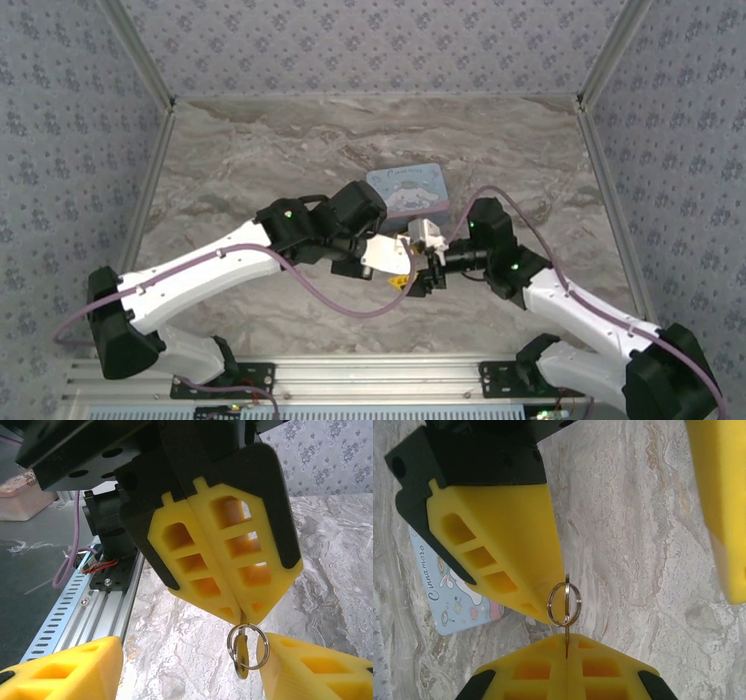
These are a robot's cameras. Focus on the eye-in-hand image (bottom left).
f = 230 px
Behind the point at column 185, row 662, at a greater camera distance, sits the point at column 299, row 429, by 0.304 m.
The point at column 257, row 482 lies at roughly 0.058 m from the camera.
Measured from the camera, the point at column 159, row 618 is 0.347 m away.
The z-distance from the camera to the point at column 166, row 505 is 0.069 m.
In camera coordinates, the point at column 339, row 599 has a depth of 0.351 m.
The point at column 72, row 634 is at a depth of 0.335 m.
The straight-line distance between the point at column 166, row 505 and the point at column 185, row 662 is 0.267 m.
